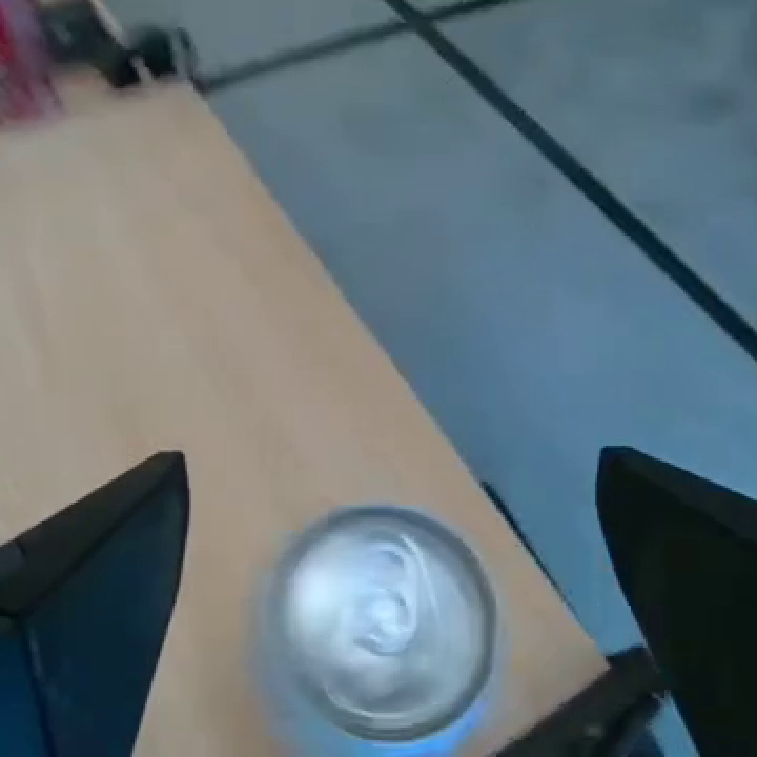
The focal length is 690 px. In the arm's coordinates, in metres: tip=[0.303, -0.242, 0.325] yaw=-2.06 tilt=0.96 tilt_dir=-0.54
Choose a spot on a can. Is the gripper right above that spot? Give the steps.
Can: at (377, 655)
Going straight down, the gripper lands at: (350, 602)
Gap right in the picture ≈ 0.006 m
Gap up in the picture ≈ -0.011 m
Picture right, in the arm's axes = (cos(yaw), sin(yaw)) = (cos(-2.06), sin(-2.06)) = (-0.470, -0.883)
Picture up, in the arm's axes = (-sin(yaw), cos(yaw)) = (0.883, -0.470)
Move = gap right × picture right + gap up × picture up = 0.006 × (-0.470, -0.883) + (-0.011) × (0.883, -0.470) = (-0.013, 0.000) m
Goal = tip + move = (0.303, -0.242) + (-0.013, 0.000) = (0.290, -0.242) m
Length of the move = √((-0.013)² + 0.000²) = 0.013 m
Lined up (within 0.02 m)? 0.013 < 0.02, so yes
